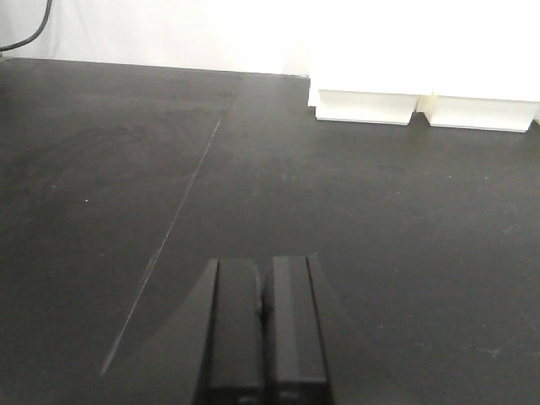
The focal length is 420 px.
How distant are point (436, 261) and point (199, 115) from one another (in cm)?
37.7

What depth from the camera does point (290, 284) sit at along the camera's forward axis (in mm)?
96

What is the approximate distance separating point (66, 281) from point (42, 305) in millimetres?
25

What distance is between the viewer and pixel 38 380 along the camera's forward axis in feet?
0.821

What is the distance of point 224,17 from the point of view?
73.7 cm

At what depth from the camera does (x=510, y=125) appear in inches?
22.30

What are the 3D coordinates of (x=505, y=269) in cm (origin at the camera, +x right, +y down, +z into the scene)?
(20.0, 7.0, 34.6)

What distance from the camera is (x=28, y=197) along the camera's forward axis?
1.349 feet

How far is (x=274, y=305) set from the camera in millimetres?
89

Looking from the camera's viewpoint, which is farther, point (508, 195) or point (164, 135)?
point (164, 135)

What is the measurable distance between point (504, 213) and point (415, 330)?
0.643ft

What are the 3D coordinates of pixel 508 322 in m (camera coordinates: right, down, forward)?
(0.175, 0.099, 0.298)

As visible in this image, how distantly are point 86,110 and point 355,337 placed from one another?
0.600m

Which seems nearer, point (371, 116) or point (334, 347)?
point (334, 347)

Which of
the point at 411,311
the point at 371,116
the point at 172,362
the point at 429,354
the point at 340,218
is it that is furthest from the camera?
the point at 371,116

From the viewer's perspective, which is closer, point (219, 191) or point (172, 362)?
point (172, 362)

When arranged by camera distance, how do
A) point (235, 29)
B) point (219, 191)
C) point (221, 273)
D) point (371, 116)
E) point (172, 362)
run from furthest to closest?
1. point (235, 29)
2. point (371, 116)
3. point (219, 191)
4. point (221, 273)
5. point (172, 362)

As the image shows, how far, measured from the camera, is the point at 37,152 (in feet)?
1.603

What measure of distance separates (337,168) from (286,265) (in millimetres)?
385

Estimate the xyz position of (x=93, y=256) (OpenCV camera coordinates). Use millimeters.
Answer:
(-138, 59, 341)

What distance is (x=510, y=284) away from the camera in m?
0.331

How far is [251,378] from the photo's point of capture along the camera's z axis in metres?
0.071
